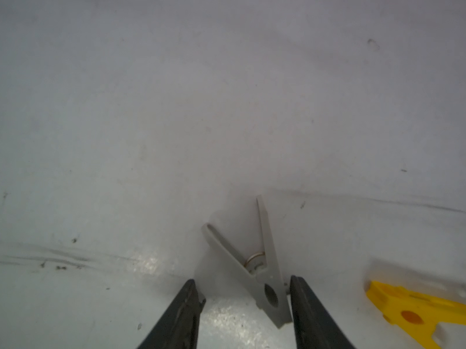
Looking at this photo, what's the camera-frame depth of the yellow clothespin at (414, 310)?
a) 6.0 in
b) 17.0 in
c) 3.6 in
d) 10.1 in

c

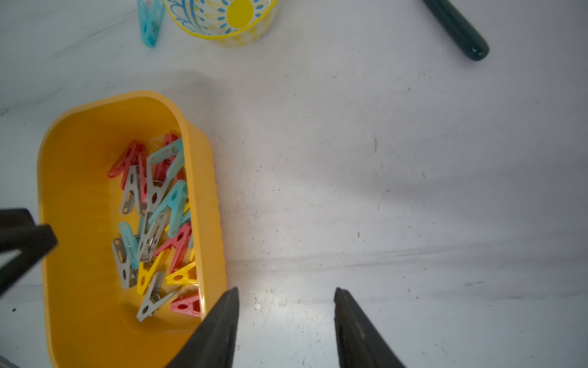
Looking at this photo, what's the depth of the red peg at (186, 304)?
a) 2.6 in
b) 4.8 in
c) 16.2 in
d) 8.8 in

d

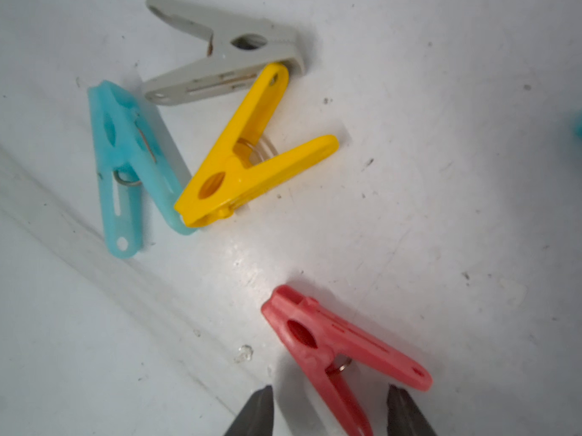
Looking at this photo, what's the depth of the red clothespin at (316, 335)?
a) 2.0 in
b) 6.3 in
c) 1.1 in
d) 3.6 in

d

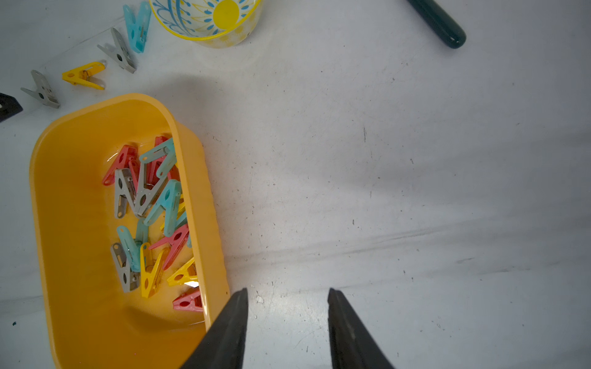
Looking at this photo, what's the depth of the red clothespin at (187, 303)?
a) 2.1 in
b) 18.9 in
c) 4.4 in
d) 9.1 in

d

